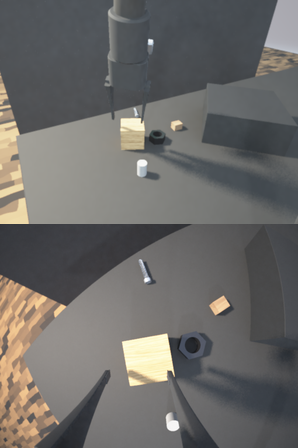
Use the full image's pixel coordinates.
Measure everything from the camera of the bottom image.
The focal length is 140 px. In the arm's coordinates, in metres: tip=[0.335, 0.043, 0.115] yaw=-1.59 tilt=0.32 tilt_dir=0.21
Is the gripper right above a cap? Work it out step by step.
Cap: pixel (172, 421)
Where the gripper would land: (140, 371)
Offset right in the picture ≈ 0.045 m
Offset up in the picture ≈ -0.086 m
Picture right, in the arm's axes = (cos(yaw), sin(yaw)) = (cos(-1.59), sin(-1.59)) = (-0.019, -1.000)
Picture up, in the arm's axes = (-sin(yaw), cos(yaw)) = (1.000, -0.019)
Move = offset right × picture right + offset up × picture up = 0.045 × (-0.019, -1.000) + (-0.086) × (1.000, -0.019) = (-0.087, -0.043) m
Goal = tip + move = (0.335, 0.043) + (-0.087, -0.043) = (0.248, 0.000) m
Distance to move = √((-0.087)² + (-0.043)²) = 0.097 m
Lined up (within 0.02 m)? 0.097 ≥ 0.02, so no
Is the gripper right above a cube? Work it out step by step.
Cube: pixel (147, 359)
Where the gripper would land: (140, 371)
Offset right in the picture ≈ 0.009 m
Offset up in the picture ≈ 0.015 m
Picture right, in the arm's axes = (cos(yaw), sin(yaw)) = (cos(-1.59), sin(-1.59)) = (-0.019, -1.000)
Picture up, in the arm's axes = (-sin(yaw), cos(yaw)) = (1.000, -0.019)
Move = offset right × picture right + offset up × picture up = 0.009 × (-0.019, -1.000) + 0.015 × (1.000, -0.019) = (0.015, -0.009) m
Goal = tip + move = (0.335, 0.043) + (0.015, -0.009) = (0.350, 0.034) m
Distance to move = √(0.015² + (-0.009)²) = 0.017 m
Lined up (within 0.02 m)? 0.017 < 0.02, so yes
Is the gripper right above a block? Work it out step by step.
Block: pixel (219, 305)
Where the gripper would land: (140, 371)
Offset right in the picture ≈ 0.124 m
Offset up in the picture ≈ 0.096 m
Picture right, in the arm's axes = (cos(yaw), sin(yaw)) = (cos(-1.59), sin(-1.59)) = (-0.019, -1.000)
Picture up, in the arm's axes = (-sin(yaw), cos(yaw)) = (1.000, -0.019)
Move = offset right × picture right + offset up × picture up = 0.124 × (-0.019, -1.000) + 0.096 × (1.000, -0.019) = (0.094, -0.126) m
Goal = tip + move = (0.335, 0.043) + (0.094, -0.126) = (0.429, -0.083) m
Distance to move = √(0.094² + (-0.126)²) = 0.157 m
Lined up (within 0.02 m)? 0.157 ≥ 0.02, so no
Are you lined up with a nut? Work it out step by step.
Nut: pixel (199, 344)
Where the gripper would land: (140, 371)
Offset right in the picture ≈ 0.086 m
Offset up in the picture ≈ 0.033 m
Picture right, in the arm's axes = (cos(yaw), sin(yaw)) = (cos(-1.59), sin(-1.59)) = (-0.019, -1.000)
Picture up, in the arm's axes = (-sin(yaw), cos(yaw)) = (1.000, -0.019)
Move = offset right × picture right + offset up × picture up = 0.086 × (-0.019, -1.000) + 0.033 × (1.000, -0.019) = (0.031, -0.087) m
Goal = tip + move = (0.335, 0.043) + (0.031, -0.087) = (0.366, -0.044) m
Distance to move = √(0.031² + (-0.087)²) = 0.092 m
Lined up (within 0.02 m)? 0.092 ≥ 0.02, so no
